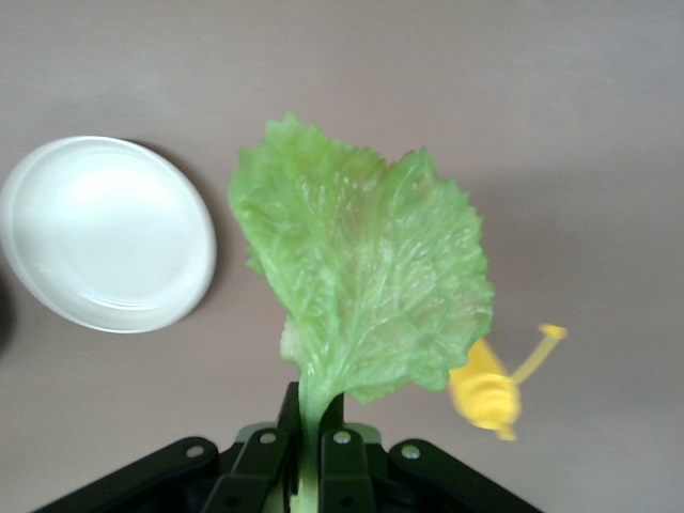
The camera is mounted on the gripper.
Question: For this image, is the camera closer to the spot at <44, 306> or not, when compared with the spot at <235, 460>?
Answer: no

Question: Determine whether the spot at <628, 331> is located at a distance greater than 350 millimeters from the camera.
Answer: yes

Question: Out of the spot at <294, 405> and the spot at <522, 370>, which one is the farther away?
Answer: the spot at <522, 370>

